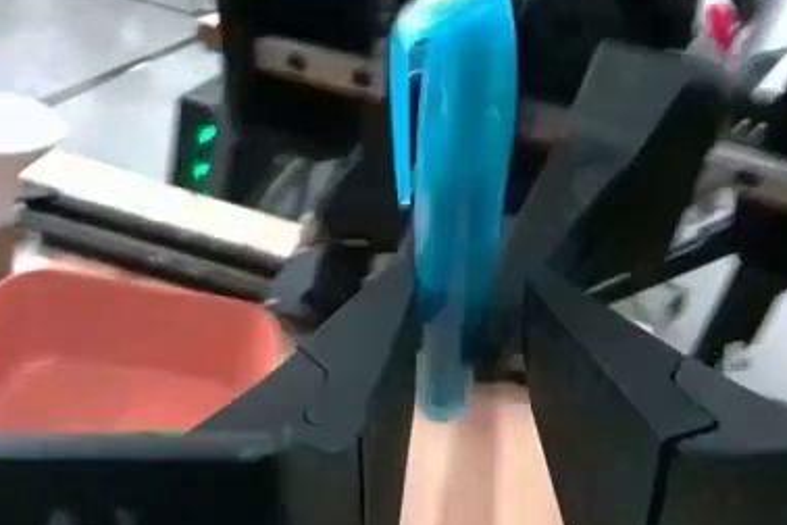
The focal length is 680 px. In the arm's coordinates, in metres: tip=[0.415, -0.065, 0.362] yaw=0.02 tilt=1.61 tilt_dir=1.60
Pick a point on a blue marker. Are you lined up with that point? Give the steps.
Blue marker: pixel (452, 32)
Where the gripper would land, going straight down: (480, 303)
Error right in the picture ~ -0.017 m
Error up in the picture ~ -0.015 m (measured parallel to the ground, though from here the point appears above the landing spot)
Picture right, in the arm's axes = (cos(yaw), sin(yaw)) = (cos(0.02), sin(0.02)) = (1.000, 0.020)
Picture up, in the arm's axes = (-sin(yaw), cos(yaw)) = (-0.020, 1.000)
Move = error right * picture right + error up * picture up = -0.017 * (1.000, 0.020) + (-0.015) * (-0.020, 1.000) = (-0.017, -0.015) m
Goal = tip + move = (0.415, -0.065) + (-0.017, -0.015) = (0.398, -0.080) m
Length of the move = sqrt((-0.017)**2 + (-0.015)**2) = 0.023 m
Lined up (within 0.02 m)? 0.023 >= 0.02, so no
